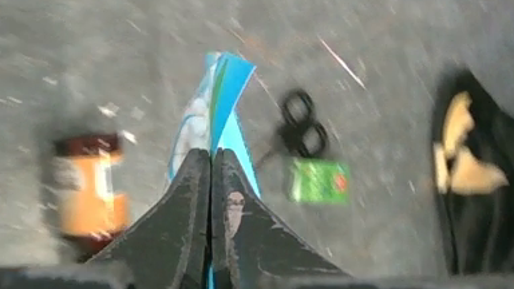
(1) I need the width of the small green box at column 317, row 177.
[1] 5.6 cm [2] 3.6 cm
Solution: 2
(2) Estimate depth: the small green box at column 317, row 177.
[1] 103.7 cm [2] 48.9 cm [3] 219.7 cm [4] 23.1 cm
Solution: 2
